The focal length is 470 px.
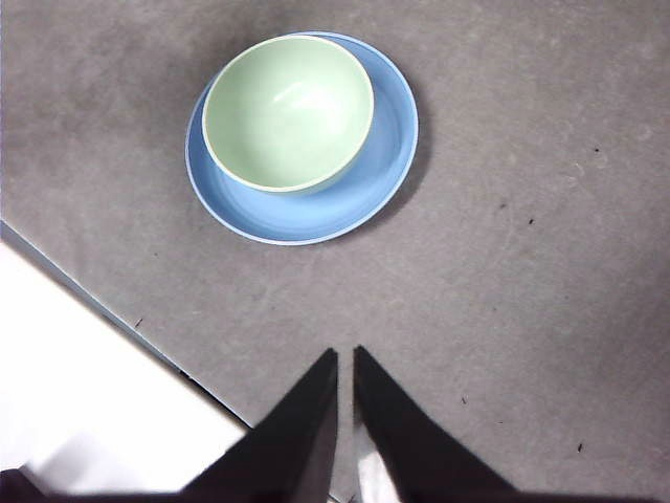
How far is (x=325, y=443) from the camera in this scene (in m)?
0.09

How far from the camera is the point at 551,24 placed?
442 millimetres

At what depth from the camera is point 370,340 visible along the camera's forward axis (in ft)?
1.25

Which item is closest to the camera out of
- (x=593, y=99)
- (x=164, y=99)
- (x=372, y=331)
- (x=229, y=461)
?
(x=229, y=461)

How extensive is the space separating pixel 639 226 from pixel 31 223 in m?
0.54

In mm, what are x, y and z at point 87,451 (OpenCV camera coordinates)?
(-210, 165, 389)

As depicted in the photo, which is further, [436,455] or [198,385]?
[198,385]

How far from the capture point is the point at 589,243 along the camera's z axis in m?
0.38

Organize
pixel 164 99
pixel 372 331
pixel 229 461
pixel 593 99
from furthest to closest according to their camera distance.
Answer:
pixel 164 99 > pixel 593 99 > pixel 372 331 > pixel 229 461

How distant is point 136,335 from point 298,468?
39.3cm

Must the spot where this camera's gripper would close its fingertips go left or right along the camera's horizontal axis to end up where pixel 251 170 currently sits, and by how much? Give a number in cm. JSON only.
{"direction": "left", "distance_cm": 8.0}

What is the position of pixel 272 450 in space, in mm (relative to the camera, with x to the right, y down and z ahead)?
(-11, 32, 76)

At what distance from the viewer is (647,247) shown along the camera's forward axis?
0.37 meters

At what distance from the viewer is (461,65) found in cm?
44.4

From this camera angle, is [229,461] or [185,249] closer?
[229,461]

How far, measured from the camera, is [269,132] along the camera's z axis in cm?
43.5

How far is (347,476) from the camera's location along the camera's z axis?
35.6 centimetres

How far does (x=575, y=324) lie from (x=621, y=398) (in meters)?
0.06

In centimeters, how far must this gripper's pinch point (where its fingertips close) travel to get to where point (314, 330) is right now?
27.2

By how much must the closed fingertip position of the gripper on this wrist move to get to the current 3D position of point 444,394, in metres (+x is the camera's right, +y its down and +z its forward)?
(0.076, 0.081, 0.238)

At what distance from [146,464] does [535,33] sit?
507 millimetres

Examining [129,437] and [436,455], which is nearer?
[436,455]

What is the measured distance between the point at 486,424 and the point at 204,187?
0.30 meters

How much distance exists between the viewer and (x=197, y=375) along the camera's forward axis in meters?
0.40

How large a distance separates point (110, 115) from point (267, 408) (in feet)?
1.10

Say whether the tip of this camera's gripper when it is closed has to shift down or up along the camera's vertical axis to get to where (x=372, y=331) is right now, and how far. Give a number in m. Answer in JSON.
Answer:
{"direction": "down", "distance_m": 0.037}

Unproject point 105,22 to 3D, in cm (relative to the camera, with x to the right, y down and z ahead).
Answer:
(-26.3, -25.1, 52.2)
